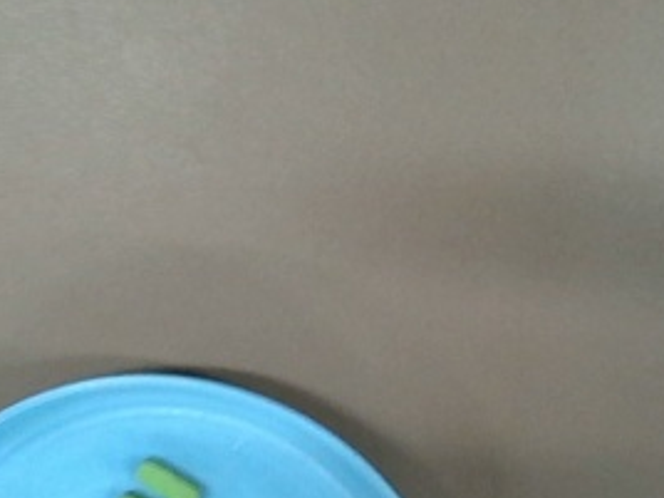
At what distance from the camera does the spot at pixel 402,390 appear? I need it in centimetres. Roughly 32.4 centimetres from the viewpoint.
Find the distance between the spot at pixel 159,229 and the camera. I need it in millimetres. About 320 millimetres from the camera.
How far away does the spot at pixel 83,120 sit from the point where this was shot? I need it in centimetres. Its depth is about 31.6 centimetres.
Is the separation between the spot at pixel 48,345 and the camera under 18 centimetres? no
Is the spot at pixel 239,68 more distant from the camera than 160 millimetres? yes
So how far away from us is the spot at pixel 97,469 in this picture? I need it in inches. 12.8 inches from the camera.
